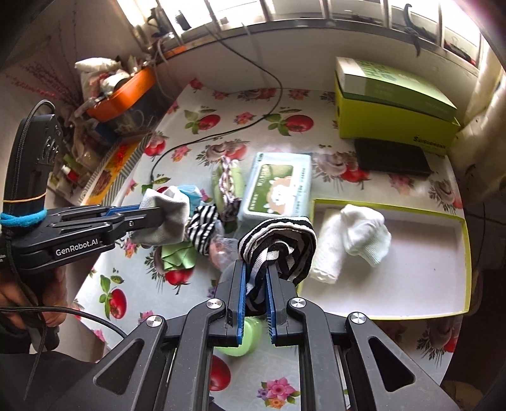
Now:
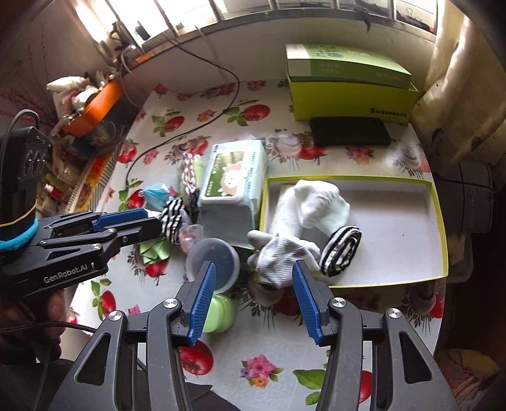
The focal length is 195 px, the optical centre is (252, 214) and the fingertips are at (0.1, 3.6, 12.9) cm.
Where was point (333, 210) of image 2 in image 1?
[378, 239]
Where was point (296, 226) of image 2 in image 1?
[340, 251]
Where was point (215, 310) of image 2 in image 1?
[247, 330]
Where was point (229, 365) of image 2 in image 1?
[247, 385]
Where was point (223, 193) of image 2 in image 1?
[270, 210]
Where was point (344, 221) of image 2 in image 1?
[386, 251]
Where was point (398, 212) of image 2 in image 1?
[431, 246]
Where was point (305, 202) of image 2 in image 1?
[352, 228]
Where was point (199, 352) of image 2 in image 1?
[217, 369]
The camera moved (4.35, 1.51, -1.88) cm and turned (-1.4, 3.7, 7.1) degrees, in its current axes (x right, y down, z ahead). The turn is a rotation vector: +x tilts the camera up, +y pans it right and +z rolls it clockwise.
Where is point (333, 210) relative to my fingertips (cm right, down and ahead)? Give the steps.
Match in image 1: (378, 239)
Lens distortion: too large to triangulate
Depth ≈ 23.7 cm
Right of the camera ≈ 10.4 cm
Down from the camera ≈ -0.5 cm
Offset = (right, down, depth) - fingertips = (10.4, -0.5, 23.7) - (0.1, 3.6, 12.9) = (10.3, -4.1, 10.8) cm
If I closed now, would that point be between the fingertips? no
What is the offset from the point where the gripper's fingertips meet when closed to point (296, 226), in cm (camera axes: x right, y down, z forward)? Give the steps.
Match in image 1: (340, 251)
Lens distortion: too large to triangulate
Depth ≈ 25.8 cm
Right of the camera ≈ 6.0 cm
Down from the camera ≈ 1.5 cm
Offset = (right, down, depth) - fingertips = (6.0, 1.5, 25.8) - (0.1, 3.6, 12.9) = (5.9, -2.1, 12.9) cm
If I closed now, would that point be between the fingertips? no
